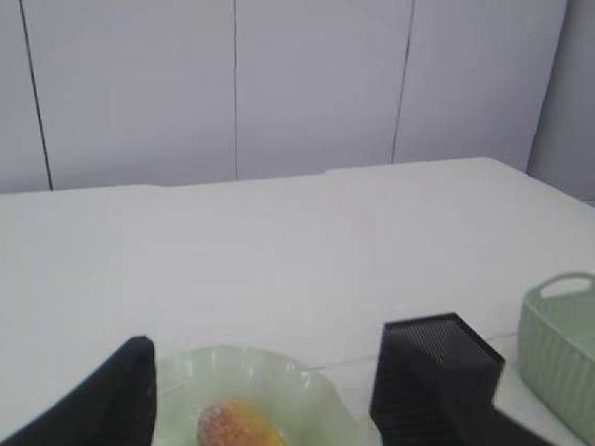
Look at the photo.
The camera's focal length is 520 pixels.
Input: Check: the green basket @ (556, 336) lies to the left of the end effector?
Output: no
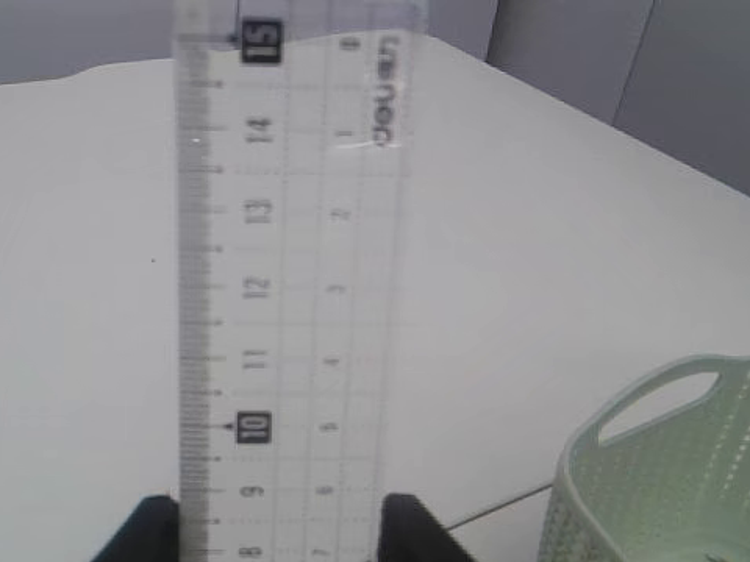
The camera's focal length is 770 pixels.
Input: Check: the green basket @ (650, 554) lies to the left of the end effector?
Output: no
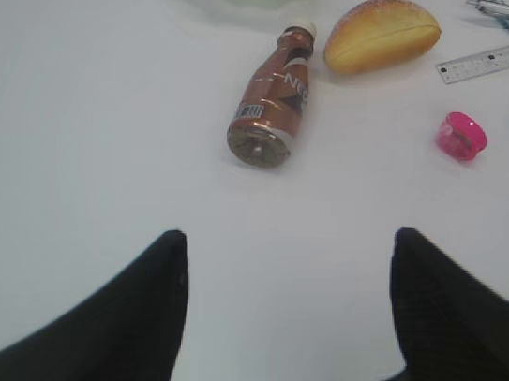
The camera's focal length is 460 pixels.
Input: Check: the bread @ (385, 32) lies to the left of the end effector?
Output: no
